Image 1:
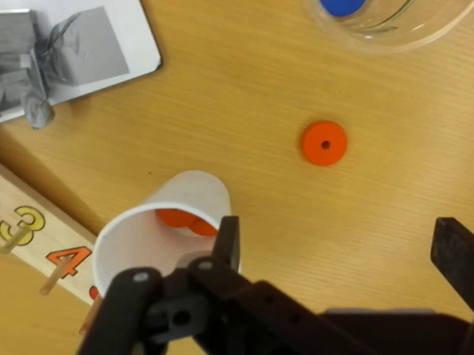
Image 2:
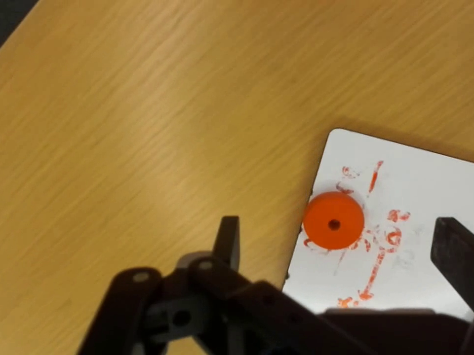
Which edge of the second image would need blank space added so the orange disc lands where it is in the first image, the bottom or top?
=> bottom
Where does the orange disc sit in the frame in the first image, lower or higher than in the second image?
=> higher
